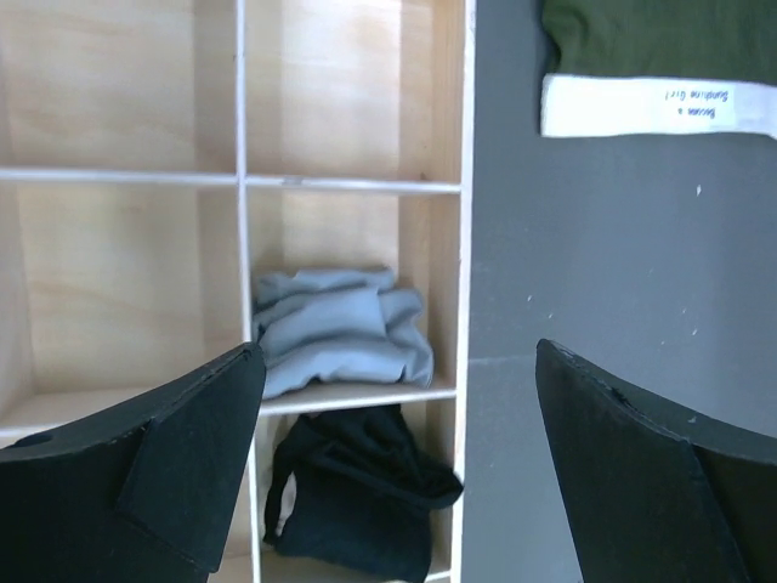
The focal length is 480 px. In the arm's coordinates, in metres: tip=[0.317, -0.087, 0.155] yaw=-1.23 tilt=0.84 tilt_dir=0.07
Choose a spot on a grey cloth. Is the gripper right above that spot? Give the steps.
Grey cloth: at (328, 324)
Where the gripper would land: (342, 314)
Error right in the image ≈ -0.008 m
Error up in the image ≈ -0.006 m
Image right, in the arm's axes = (cos(yaw), sin(yaw)) = (cos(-1.23), sin(-1.23)) = (0.334, -0.942)
Image up, in the arm's axes = (-sin(yaw), cos(yaw)) = (0.942, 0.334)
Move = error right · image right + error up · image up = -0.008 · (0.334, -0.942) + (-0.006) · (0.942, 0.334) = (-0.008, 0.006) m
Target = tip + move = (0.317, -0.087) + (-0.008, 0.006) = (0.309, -0.081) m
Length of the move = √((-0.008)² + 0.006²) = 0.010 m
Lined up (within 0.02 m)? 0.010 < 0.02, so yes
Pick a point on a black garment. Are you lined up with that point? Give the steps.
Black garment: at (368, 488)
Where the gripper would land: (342, 314)
Error right in the image ≈ 0.011 m
Error up in the image ≈ -0.094 m
Image right, in the arm's axes = (cos(yaw), sin(yaw)) = (cos(-1.23), sin(-1.23)) = (0.334, -0.942)
Image up, in the arm's axes = (-sin(yaw), cos(yaw)) = (0.942, 0.334)
Move = error right · image right + error up · image up = 0.011 · (0.334, -0.942) + (-0.094) · (0.942, 0.334) = (-0.085, -0.042) m
Target = tip + move = (0.317, -0.087) + (-0.085, -0.042) = (0.232, -0.129) m
Length of the move = √((-0.085)² + (-0.042)²) = 0.095 m
Lined up (within 0.02 m)? 0.095 ≥ 0.02, so no
